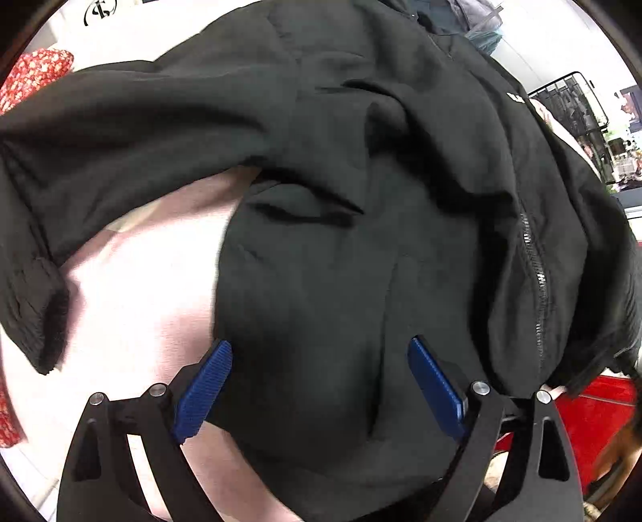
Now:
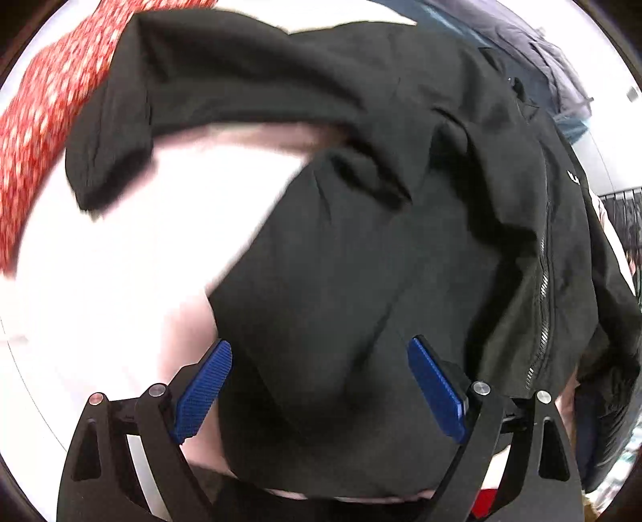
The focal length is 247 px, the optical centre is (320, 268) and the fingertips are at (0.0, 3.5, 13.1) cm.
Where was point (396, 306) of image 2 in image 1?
[389, 312]
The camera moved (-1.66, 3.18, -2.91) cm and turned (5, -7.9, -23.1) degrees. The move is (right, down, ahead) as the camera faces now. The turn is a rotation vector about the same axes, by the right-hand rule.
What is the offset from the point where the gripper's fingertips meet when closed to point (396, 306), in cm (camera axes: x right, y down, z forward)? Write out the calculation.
In image 1: (389, 312)
Lens distortion: small
Without the rotation = (389, 312) rotated by (-5, 7.9, 23.1) degrees = (399, 369)
Disparity in y = 369 - 306 = 63 px
Pixels from centre = 369 - 268 = 101 px
Depth = (focal length * move down - pixels from centre * move ahead) / disparity = (247 * 3.18 - 101 * (-2.91)) / 63 = (785.46 - (-293.91)) / 63 = 1079.37 / 63 = 17.1 cm
Right of the camera ≈ 5.5 cm
Down from the camera ≈ 2.7 cm
From the fingertips = (right, down, depth) - fingertips = (5.5, 2.7, 17.1) - (0.0, 3.5, 13.1) = (5.5, -0.8, 4.0) cm
Between the fingers? no
